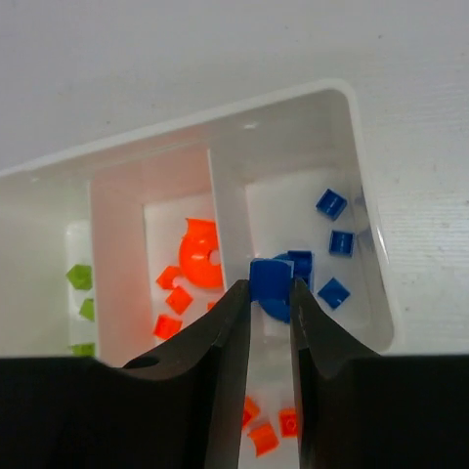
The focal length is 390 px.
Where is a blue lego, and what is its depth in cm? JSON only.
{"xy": [331, 204], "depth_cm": 26.7}
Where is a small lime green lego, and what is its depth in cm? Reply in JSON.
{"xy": [79, 276], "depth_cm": 30.4}
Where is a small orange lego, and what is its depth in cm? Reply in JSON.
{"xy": [287, 417], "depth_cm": 25.6}
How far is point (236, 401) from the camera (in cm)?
9.5
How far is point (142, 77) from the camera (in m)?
0.337
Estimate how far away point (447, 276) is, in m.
0.256
